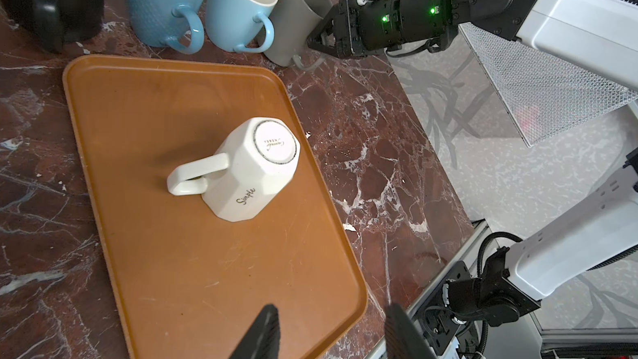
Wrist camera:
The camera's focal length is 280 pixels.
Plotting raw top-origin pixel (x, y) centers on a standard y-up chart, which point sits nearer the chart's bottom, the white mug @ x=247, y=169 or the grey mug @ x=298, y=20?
The grey mug
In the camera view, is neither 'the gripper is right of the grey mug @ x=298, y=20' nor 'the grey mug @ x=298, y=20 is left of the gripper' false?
Yes
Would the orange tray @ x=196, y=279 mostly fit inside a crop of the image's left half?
Yes
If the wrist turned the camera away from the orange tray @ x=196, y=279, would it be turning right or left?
Right
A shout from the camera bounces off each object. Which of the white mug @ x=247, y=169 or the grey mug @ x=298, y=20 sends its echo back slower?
The grey mug
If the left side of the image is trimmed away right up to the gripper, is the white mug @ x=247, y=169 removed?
Yes
